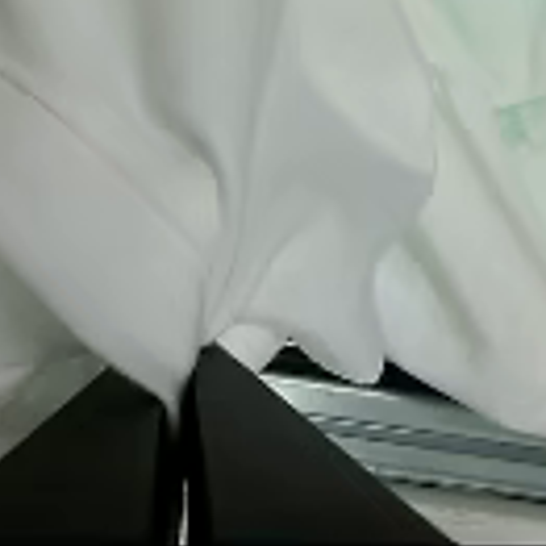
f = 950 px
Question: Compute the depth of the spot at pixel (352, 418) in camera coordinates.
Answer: 39.1 centimetres.

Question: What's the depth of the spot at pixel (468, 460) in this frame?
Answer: 40.7 centimetres.

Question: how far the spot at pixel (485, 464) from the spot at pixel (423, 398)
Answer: 4.2 centimetres.

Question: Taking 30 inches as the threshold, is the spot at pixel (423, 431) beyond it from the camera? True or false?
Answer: False.

